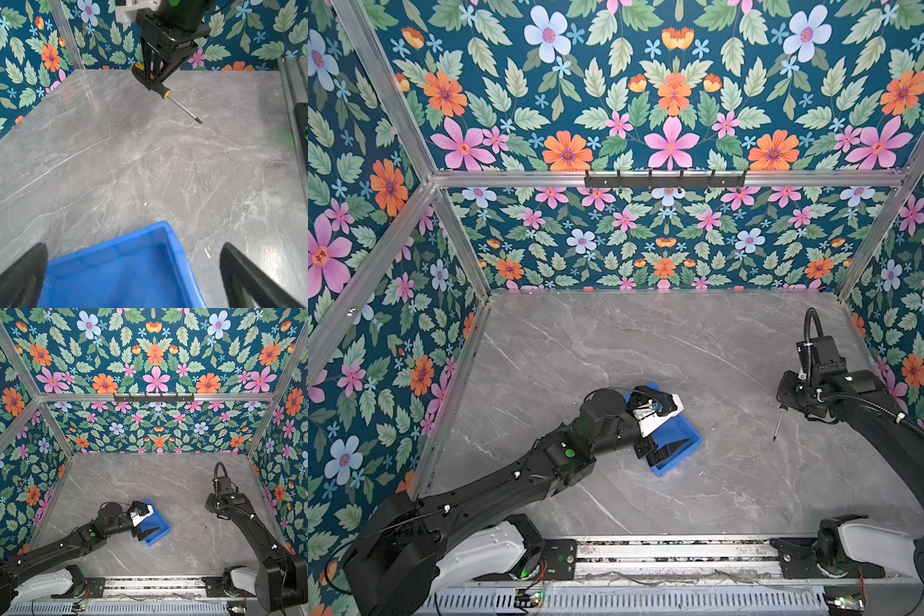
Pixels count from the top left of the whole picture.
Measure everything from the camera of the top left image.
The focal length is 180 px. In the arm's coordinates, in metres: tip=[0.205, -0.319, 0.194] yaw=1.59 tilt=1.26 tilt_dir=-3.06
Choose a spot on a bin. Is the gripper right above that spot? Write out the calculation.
Bin: pixel (124, 271)
Going straight down, the gripper lands at: (164, 301)
Gap right in the image ≈ -0.052 m
Gap up in the image ≈ 0.032 m
Image right, in the arm's axes = (cos(yaw), sin(yaw)) = (cos(1.59), sin(1.59)) = (-0.019, 1.000)
Image up, in the arm's axes = (-sin(yaw), cos(yaw)) = (-1.000, -0.019)
Move = gap right * image right + gap up * image up = -0.052 * (-0.019, 1.000) + 0.032 * (-1.000, -0.019) = (-0.031, -0.053) m
Goal = tip + move = (0.205, -0.319) + (-0.031, -0.053) = (0.174, -0.372) m
Distance to move = sqrt((-0.031)^2 + (-0.053)^2) = 0.061 m
Lined up (within 0.02 m)? 0.061 >= 0.02, so no
